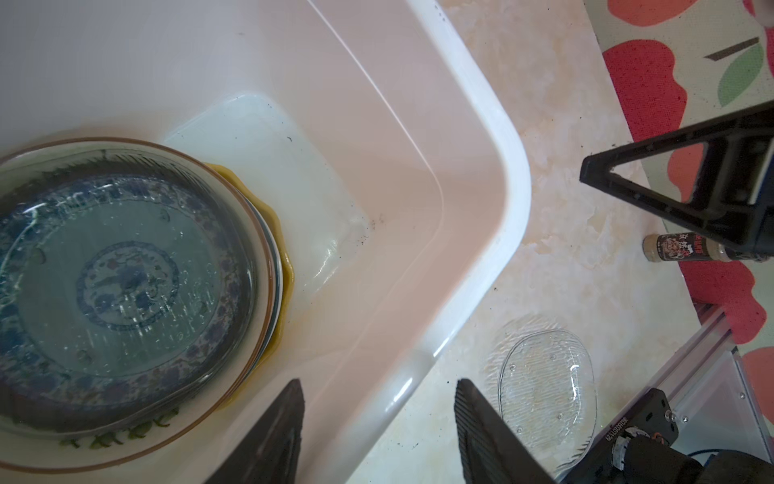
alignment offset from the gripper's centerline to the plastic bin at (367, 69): 0.9 cm to the left, then 9.9 cm up.
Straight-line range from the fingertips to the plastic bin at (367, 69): 15.5 cm.
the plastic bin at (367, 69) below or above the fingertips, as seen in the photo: Above.
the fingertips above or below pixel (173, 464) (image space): Above.
